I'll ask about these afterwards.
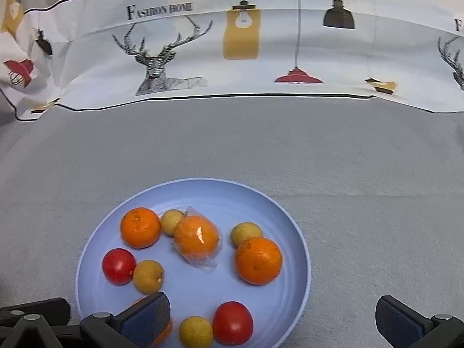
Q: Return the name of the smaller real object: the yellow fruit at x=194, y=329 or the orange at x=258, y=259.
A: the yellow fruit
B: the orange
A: A
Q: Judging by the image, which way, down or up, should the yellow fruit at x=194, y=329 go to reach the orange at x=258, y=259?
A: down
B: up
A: B
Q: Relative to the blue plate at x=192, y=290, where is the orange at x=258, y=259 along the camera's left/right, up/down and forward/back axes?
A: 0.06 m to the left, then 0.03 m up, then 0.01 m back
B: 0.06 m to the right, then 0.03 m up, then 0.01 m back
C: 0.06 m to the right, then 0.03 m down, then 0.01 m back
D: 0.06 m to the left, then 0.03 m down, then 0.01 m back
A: B
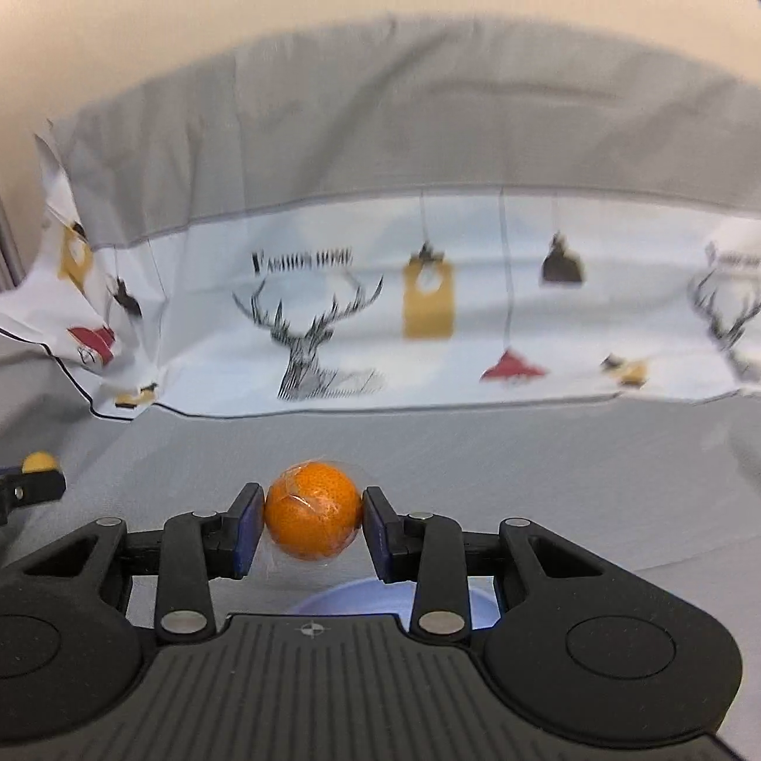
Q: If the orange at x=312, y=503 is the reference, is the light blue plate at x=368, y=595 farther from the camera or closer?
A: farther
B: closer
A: A
